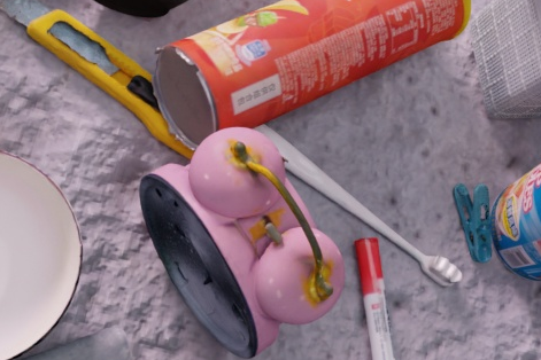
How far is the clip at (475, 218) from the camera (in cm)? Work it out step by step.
Edges: (464, 184), (484, 262)
Actual size parallel to the image plane ≈ 5.5 cm
Apparent size = √((484 - 464)² + (262 - 184)²) = 81 px
Focal length ≈ 1050 px
Distance = focal length · actual size / apparent size = 1050 · 5.5 / 81 = 71.3 cm
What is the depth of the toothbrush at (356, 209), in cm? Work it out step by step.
Edges: (256, 129), (458, 281)
Actual size parallel to the image plane ≈ 16.6 cm
Apparent size = √((458 - 256)² + (281 - 129)²) = 253 px
Distance = focal length · actual size / apparent size = 1050 · 16.6 / 253 = 68.9 cm
